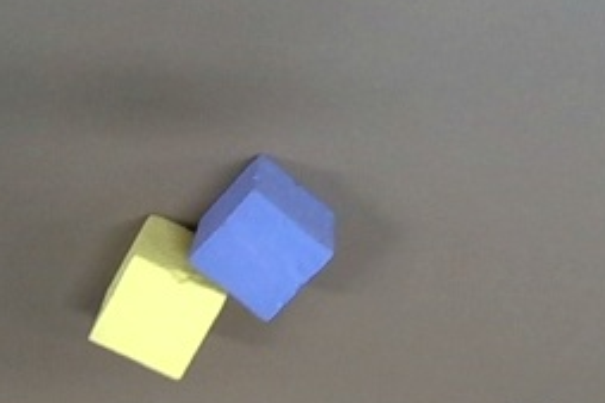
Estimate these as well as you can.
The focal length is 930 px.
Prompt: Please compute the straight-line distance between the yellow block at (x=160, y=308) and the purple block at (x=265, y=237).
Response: 76 mm

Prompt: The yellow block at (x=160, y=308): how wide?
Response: 61 mm

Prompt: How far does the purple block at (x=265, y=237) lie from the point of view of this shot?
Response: 510 mm

